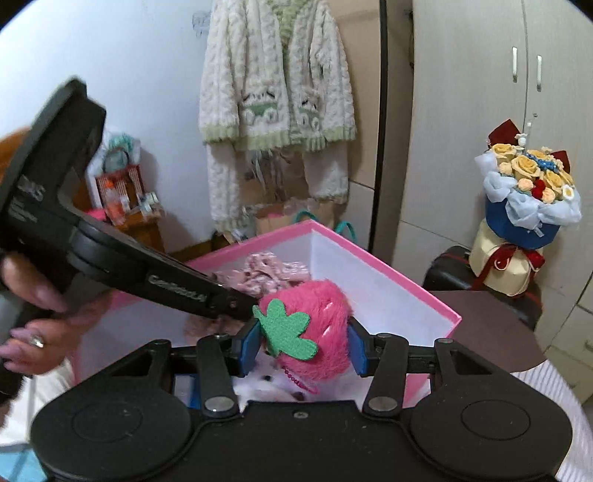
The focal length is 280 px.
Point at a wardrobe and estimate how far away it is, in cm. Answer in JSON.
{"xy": [491, 62], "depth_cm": 45.1}
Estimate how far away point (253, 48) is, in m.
0.650
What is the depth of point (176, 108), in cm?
109.4
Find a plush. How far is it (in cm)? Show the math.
Pixel: (322, 300)
Edge pixels: (297, 286), (330, 379)
Size in the image = √((330 - 297)² + (379 - 286)²) = 99 px
Actual size ≈ 5.1 cm
Distance from the camera = focal length · actual size / size in the image = 280 · 5.1 / 99 = 14.4 cm
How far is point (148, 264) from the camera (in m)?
0.106
